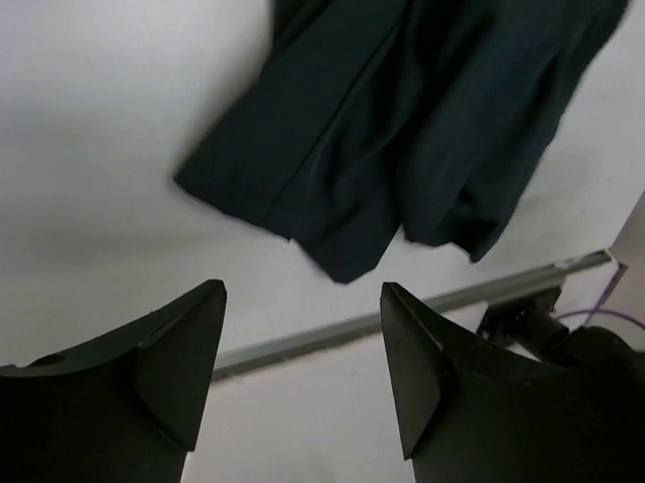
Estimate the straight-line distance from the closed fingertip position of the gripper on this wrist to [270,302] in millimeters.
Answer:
181

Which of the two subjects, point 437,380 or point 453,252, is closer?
point 437,380

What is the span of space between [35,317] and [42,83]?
13.6 centimetres

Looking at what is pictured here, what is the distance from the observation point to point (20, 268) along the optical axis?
21.8 cm

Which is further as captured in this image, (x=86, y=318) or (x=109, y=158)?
(x=86, y=318)

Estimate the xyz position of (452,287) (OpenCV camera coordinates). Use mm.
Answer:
(161, 49, 462)

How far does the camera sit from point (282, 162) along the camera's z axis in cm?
24.3

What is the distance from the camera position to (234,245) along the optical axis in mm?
282

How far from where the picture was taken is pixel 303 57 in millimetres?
216

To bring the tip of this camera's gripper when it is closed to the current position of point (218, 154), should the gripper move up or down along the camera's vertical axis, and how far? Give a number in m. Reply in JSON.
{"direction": "up", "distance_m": 0.069}

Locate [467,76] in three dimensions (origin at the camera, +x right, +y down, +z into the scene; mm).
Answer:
(92, -102, 237)

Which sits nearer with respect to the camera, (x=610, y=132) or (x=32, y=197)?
(x=32, y=197)

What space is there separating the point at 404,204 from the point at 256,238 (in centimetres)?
11.0

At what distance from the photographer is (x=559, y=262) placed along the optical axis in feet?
1.958

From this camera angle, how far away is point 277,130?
233 mm

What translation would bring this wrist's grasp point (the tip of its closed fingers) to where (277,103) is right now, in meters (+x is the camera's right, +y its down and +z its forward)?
(-0.016, -0.099, 0.077)

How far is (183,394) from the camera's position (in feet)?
0.353

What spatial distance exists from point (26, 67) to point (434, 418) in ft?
0.719

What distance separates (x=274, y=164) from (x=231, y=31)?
7.6cm

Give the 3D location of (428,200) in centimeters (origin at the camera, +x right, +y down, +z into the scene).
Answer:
(7.9, -3.1, 27.5)

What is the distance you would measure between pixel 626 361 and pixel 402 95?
0.759 ft

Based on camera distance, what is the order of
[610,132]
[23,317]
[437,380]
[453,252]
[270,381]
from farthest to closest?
[610,132] → [453,252] → [270,381] → [23,317] → [437,380]

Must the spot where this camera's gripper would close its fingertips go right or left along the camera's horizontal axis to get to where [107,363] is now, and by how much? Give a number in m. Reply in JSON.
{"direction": "left", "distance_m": 0.033}

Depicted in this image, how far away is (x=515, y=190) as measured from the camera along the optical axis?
12.21 inches

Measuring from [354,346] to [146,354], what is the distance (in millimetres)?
345

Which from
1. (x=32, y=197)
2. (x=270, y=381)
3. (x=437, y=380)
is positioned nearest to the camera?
(x=437, y=380)

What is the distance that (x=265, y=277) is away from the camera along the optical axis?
31.0 centimetres
